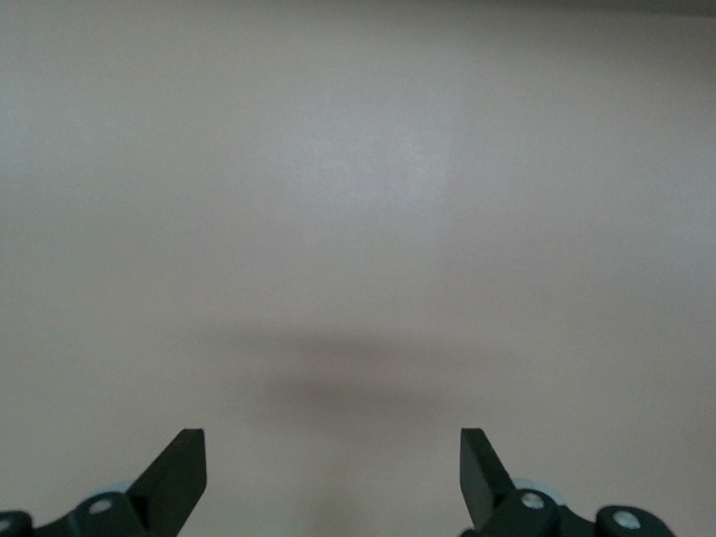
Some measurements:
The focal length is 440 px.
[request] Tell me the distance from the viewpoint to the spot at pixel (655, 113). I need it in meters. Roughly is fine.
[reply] That's 0.62 m.
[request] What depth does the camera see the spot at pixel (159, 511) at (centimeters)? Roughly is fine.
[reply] About 12 cm from the camera.
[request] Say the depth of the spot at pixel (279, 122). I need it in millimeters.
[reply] Roughly 636 mm.
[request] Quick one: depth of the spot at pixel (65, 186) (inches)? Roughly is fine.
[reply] 26 in or so.
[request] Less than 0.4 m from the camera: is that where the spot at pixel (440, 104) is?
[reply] No
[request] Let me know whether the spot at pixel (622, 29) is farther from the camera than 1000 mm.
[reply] No
